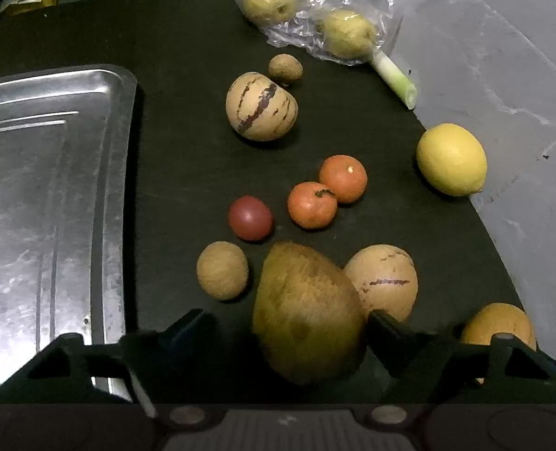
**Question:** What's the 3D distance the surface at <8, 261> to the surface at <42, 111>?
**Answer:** 125 millimetres

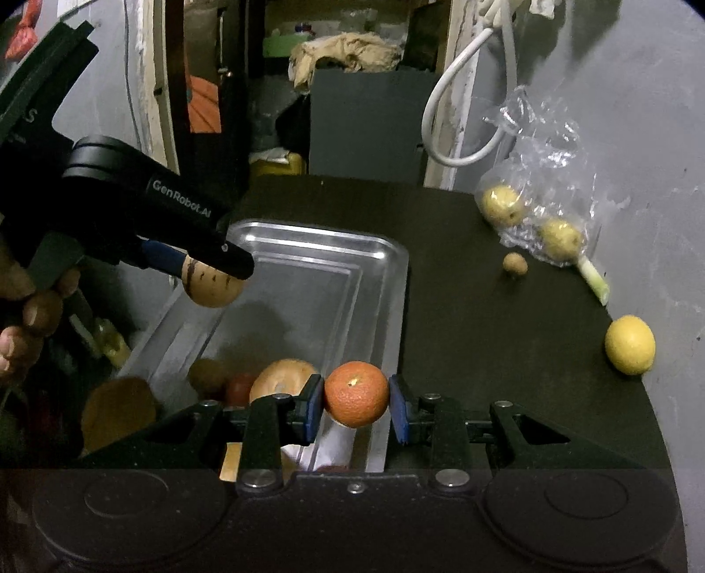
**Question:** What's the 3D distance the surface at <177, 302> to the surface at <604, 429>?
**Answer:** 398 millimetres

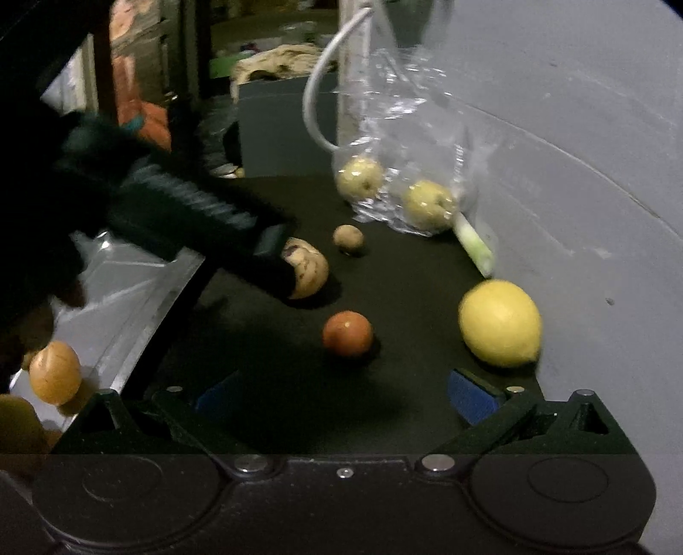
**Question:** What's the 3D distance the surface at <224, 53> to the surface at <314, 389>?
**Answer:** 2038 millimetres

